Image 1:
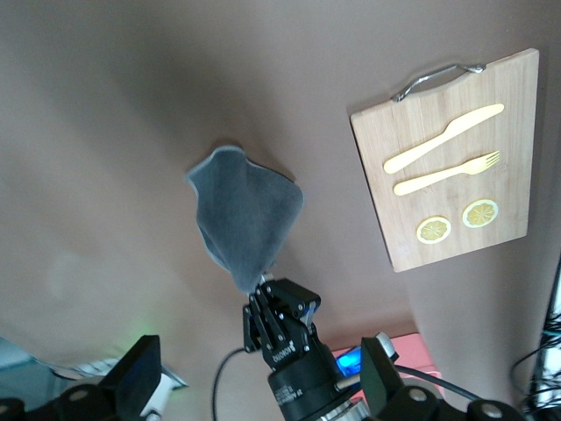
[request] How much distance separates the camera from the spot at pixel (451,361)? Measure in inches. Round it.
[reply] 35
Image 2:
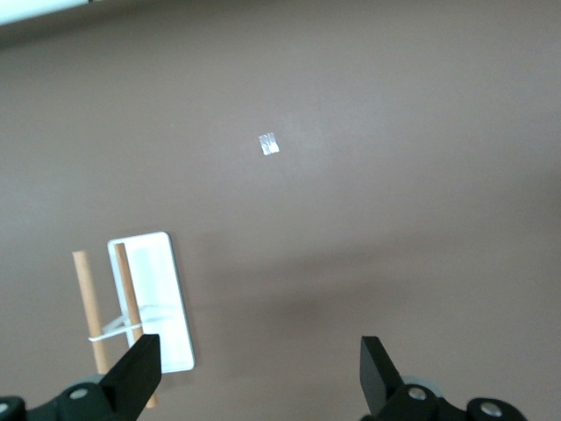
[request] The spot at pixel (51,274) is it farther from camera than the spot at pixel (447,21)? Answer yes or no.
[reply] yes
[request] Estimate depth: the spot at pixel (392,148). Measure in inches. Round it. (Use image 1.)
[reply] 19
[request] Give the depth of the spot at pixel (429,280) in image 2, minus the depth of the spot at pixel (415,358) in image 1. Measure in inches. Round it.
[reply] -9
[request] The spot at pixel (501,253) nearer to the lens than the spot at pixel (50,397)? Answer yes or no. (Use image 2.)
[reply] yes
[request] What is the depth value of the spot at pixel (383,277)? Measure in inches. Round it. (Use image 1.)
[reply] 26
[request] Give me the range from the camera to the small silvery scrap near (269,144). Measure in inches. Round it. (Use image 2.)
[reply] 21
